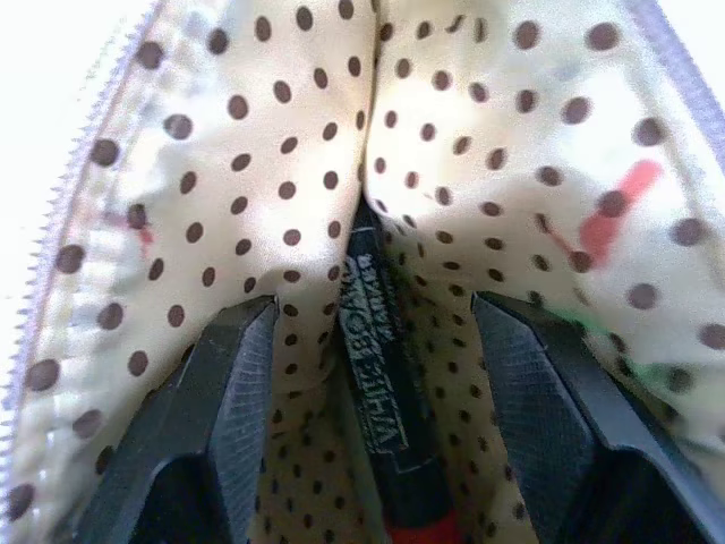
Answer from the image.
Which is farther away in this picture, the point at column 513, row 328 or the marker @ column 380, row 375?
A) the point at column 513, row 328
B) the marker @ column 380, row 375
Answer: B
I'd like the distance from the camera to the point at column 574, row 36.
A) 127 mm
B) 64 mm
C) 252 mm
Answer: B
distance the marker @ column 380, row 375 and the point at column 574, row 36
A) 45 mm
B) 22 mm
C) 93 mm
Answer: C
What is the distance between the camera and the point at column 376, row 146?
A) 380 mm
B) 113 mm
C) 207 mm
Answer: B
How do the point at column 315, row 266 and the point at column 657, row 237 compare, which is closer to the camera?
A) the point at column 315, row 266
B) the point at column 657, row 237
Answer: B
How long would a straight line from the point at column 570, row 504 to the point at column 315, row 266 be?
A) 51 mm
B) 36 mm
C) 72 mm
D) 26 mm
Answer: C
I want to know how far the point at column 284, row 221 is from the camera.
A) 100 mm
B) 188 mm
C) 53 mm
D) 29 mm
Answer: A
